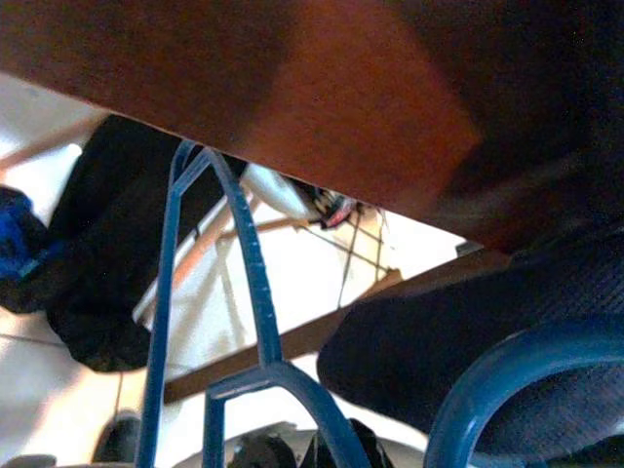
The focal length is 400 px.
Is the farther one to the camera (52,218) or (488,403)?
(52,218)

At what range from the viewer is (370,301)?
110 mm

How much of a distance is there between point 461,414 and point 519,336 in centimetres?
1.4

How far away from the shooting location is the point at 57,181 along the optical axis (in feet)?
1.926

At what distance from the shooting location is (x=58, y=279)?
0.570 metres

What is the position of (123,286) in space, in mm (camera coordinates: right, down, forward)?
(-309, 86, 631)

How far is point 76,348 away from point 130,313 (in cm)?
8.8

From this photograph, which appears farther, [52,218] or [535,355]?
[52,218]

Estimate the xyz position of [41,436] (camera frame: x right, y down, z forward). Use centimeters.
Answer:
(-38.0, 28.2, 54.3)

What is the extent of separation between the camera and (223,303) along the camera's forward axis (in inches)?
30.79

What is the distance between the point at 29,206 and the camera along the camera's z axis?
560 millimetres

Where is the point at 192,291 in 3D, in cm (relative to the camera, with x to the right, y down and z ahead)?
(-23.0, 10.9, 73.7)

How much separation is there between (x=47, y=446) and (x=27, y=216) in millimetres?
321

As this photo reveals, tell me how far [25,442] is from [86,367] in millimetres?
110

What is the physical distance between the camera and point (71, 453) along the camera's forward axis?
562 millimetres

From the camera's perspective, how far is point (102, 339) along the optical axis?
0.607 metres

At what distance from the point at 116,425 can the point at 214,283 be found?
0.284 metres

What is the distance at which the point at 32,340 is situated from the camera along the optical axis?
1.808 ft

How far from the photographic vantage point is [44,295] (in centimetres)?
56.0
